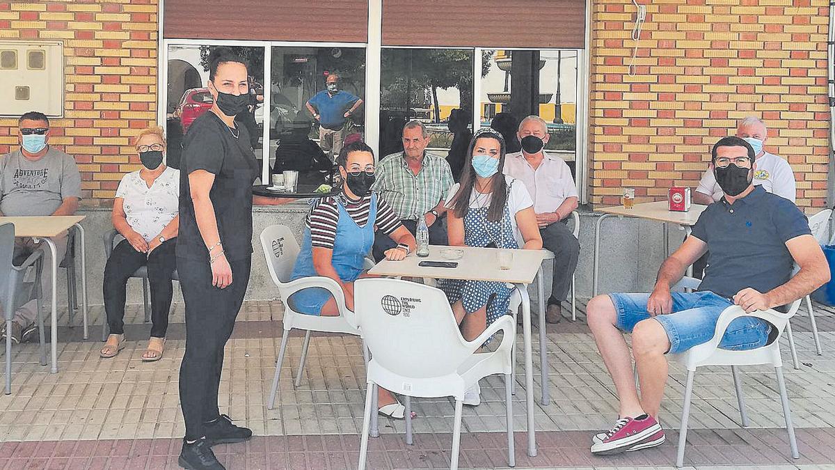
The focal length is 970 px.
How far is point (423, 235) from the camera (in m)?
4.723
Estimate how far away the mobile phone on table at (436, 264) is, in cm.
444.1
